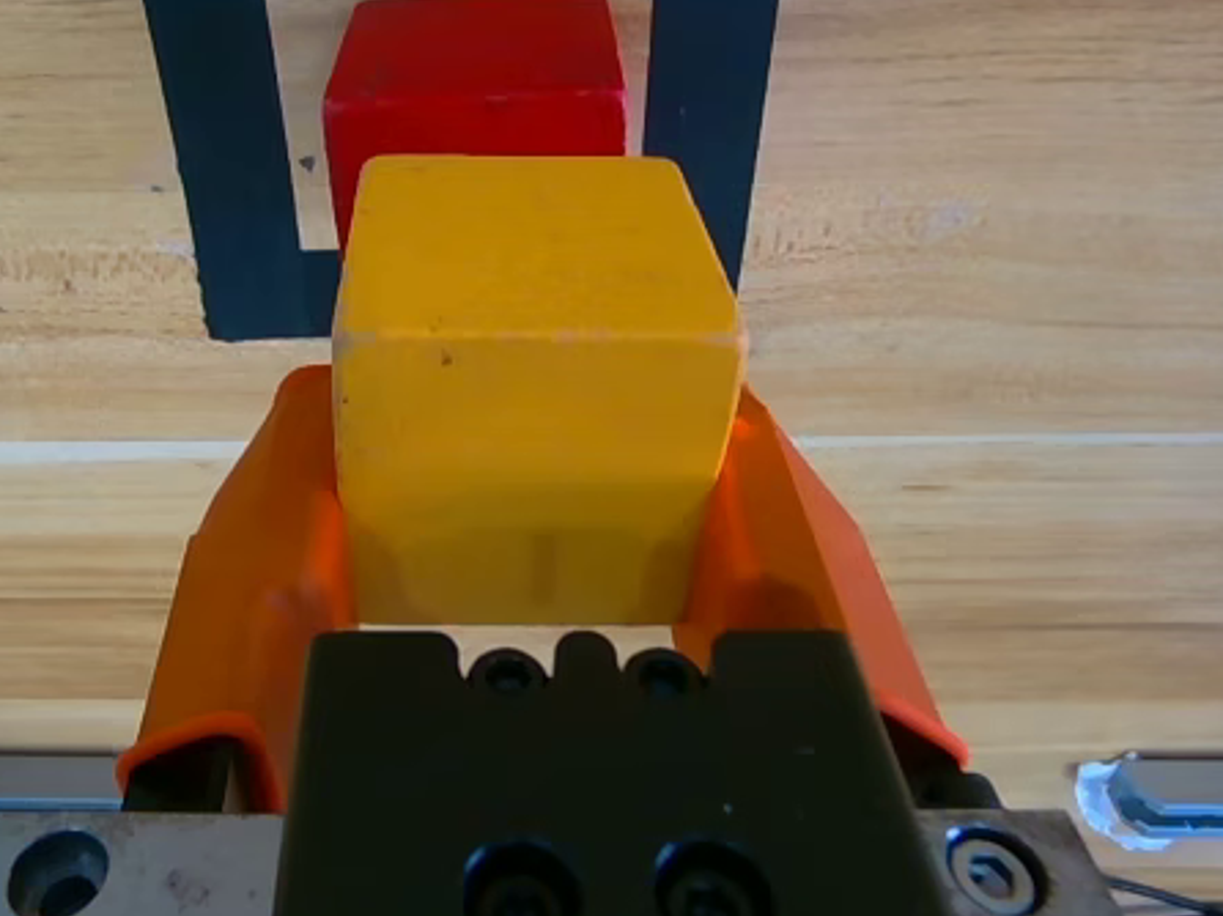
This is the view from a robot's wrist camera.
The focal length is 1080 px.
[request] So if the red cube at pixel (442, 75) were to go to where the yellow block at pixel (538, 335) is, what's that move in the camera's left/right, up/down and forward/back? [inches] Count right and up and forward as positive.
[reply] 0.4, -1.4, -1.7
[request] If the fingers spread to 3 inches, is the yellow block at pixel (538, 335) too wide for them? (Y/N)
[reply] N.
